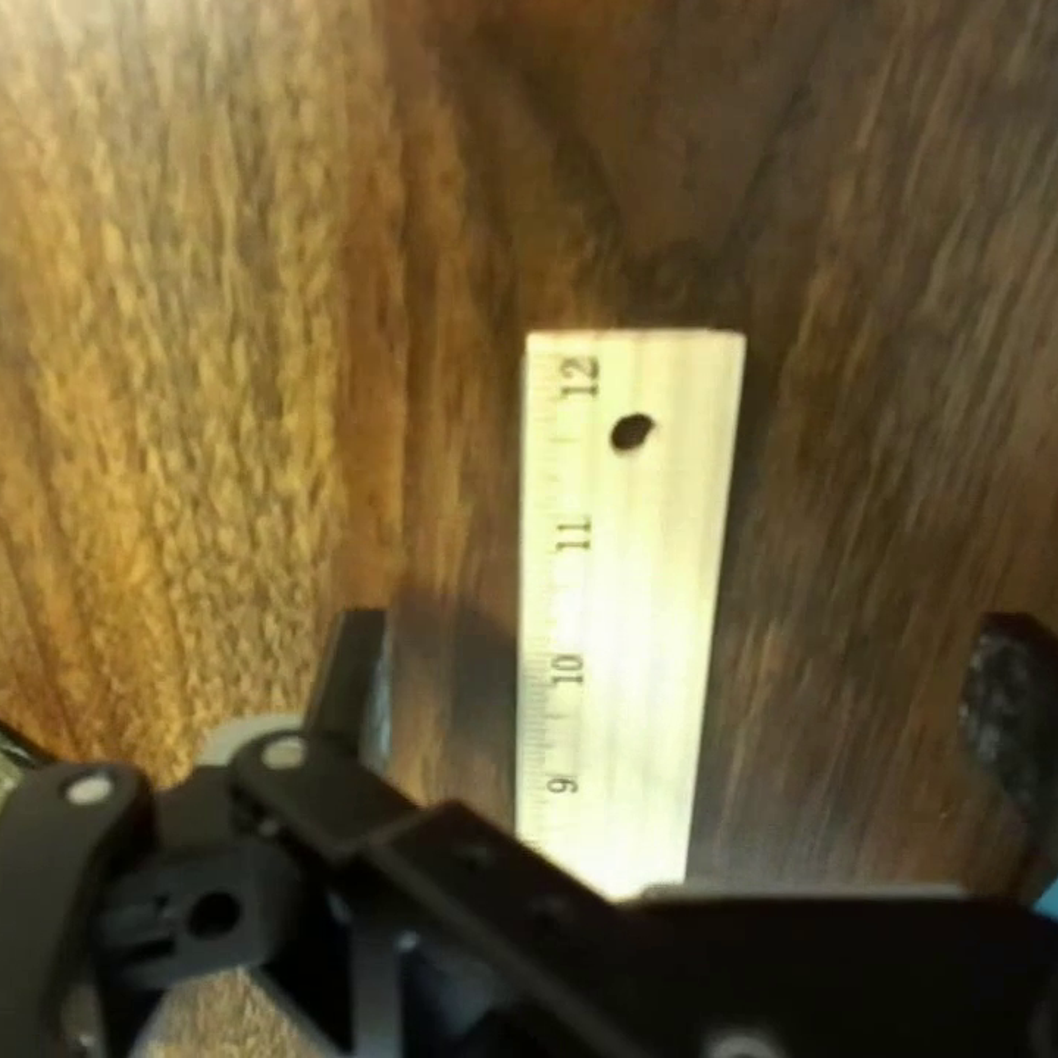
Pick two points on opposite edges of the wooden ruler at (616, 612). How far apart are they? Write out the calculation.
Physical size: about 3.1 cm
Opposite edges: (521, 610), (713, 615)
Size in pixels = sqrt((713 - 521)^2 + (615 - 610)^2) = 192 px
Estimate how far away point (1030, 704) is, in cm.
14.1
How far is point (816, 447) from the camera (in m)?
0.166
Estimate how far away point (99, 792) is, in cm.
10.6
